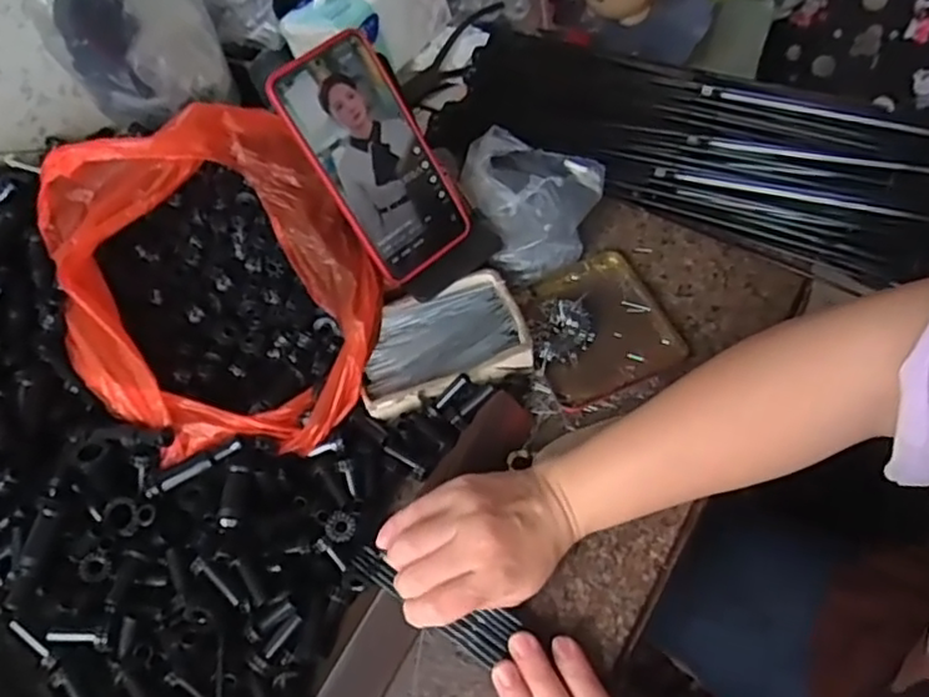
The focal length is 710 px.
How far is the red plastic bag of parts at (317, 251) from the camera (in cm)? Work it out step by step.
Opposite edges: (193, 103), (193, 454)
Physical size across the line of sight ~ 24.4 cm
Size in the image = 454 - 103 = 351 px
Distance = focal length * physical size / size in the image = 710 * 24.4 / 351 = 49.4 cm
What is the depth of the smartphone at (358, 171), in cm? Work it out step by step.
Opposite edges: (306, 53), (441, 257)
Physical size across the line of sight ~ 17.1 cm
Size in the image = sqrt((441 - 306)**2 + (257 - 53)**2) = 245 px
Distance = focal length * physical size / size in the image = 710 * 17.1 / 245 = 49.6 cm
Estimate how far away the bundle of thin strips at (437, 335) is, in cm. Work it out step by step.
Opposite edges: (363, 392), (529, 331)
Physical size across the line of sight ~ 13.0 cm
Size in the image = sqrt((529 - 363)**2 + (392 - 331)**2) = 177 px
Distance = focal length * physical size / size in the image = 710 * 13.0 / 177 = 52.1 cm
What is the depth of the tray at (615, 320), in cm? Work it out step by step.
Opposite edges: (535, 360), (655, 299)
Physical size across the line of sight ~ 10.2 cm
Size in the image = sqrt((655 - 535)**2 + (360 - 299)**2) = 135 px
Distance = focal length * physical size / size in the image = 710 * 10.2 / 135 = 53.6 cm
